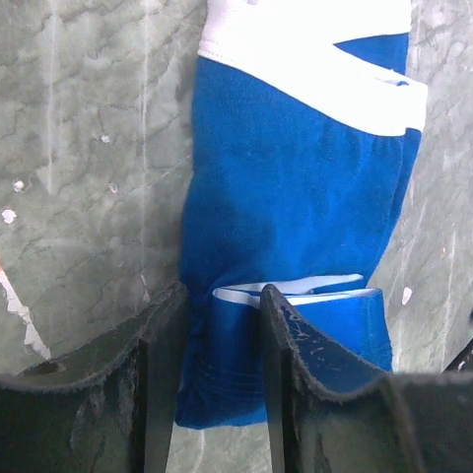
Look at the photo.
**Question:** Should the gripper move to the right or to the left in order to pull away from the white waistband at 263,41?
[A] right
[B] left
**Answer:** [B] left

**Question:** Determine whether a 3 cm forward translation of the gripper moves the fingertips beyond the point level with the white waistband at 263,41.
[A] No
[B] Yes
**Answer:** [A] No

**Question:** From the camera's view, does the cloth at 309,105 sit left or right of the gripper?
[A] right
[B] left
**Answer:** [A] right

